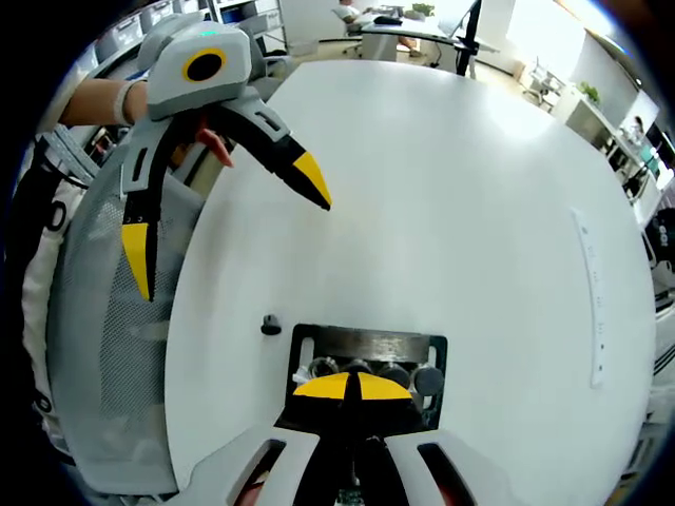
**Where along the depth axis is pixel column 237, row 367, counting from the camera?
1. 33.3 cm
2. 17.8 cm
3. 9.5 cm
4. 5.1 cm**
2. 17.8 cm

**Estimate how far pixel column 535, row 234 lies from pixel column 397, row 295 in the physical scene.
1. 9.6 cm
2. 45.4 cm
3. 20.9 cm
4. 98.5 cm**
3. 20.9 cm

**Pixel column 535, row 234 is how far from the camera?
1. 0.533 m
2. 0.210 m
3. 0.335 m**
2. 0.210 m

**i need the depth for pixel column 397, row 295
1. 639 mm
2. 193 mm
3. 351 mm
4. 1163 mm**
2. 193 mm

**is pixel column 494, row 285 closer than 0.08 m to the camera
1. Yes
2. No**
2. No

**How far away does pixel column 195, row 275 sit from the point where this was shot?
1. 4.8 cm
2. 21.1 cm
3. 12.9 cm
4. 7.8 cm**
2. 21.1 cm

